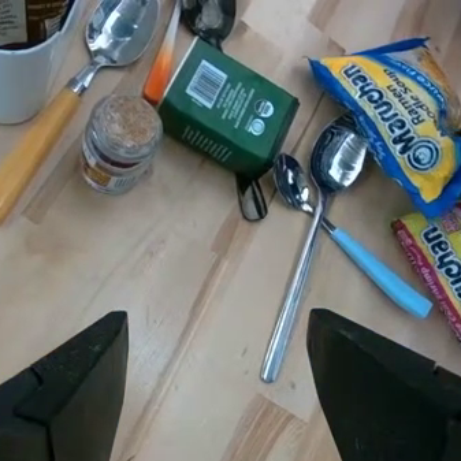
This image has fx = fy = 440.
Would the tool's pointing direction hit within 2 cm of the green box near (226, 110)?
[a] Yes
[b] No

[b] No

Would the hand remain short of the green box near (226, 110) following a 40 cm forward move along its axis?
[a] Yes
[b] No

[b] No

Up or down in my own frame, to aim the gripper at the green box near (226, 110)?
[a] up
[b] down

[a] up

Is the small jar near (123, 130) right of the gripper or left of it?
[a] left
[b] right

[a] left

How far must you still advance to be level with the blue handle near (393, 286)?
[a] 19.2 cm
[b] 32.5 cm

[a] 19.2 cm

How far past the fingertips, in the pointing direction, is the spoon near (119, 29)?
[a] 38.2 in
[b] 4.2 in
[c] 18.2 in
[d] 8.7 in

[d] 8.7 in

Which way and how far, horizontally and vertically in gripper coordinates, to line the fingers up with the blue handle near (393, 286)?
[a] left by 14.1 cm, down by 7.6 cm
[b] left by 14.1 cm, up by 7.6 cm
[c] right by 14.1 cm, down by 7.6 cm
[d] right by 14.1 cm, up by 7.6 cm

[c] right by 14.1 cm, down by 7.6 cm

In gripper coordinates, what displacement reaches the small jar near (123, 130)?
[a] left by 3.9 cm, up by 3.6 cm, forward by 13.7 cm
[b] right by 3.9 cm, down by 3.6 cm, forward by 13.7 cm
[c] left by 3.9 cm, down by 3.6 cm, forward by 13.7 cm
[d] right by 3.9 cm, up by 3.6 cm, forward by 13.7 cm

[a] left by 3.9 cm, up by 3.6 cm, forward by 13.7 cm

